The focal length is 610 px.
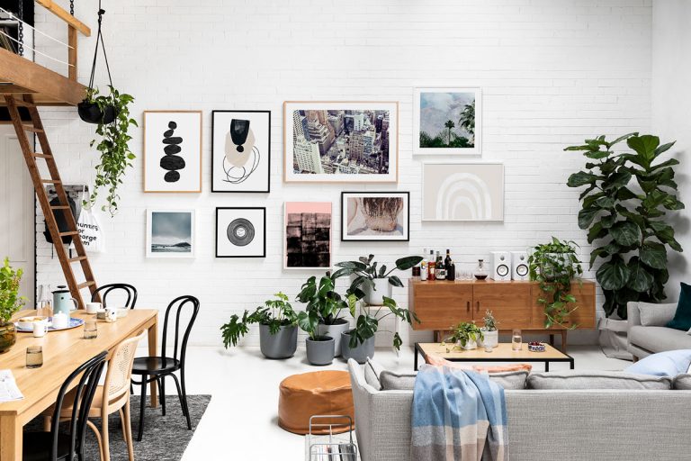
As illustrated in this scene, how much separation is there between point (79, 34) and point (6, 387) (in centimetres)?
517

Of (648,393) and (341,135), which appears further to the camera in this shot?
(341,135)

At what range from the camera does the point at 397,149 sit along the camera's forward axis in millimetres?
6895

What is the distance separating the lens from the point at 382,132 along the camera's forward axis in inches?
271

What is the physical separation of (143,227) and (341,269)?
2298 mm

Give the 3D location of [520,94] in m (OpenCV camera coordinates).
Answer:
(1.98, -1.54, 6.93)

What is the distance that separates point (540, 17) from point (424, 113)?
1708mm

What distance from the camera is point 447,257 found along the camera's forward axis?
6789 millimetres

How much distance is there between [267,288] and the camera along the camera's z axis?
271 inches

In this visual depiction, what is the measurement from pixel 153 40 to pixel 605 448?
606cm

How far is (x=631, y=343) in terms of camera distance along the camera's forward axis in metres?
5.95

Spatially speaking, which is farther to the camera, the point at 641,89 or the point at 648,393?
the point at 641,89

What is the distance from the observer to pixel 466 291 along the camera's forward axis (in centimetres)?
651

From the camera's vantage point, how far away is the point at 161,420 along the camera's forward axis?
437 cm

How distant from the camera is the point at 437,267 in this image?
671 centimetres

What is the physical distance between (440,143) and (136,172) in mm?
3421

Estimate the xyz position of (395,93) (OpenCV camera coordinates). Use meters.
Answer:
(0.56, -1.55, 6.90)

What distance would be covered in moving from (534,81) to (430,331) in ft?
10.1

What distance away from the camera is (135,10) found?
676 centimetres

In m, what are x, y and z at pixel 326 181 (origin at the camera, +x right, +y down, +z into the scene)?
(-0.22, -0.55, 6.86)
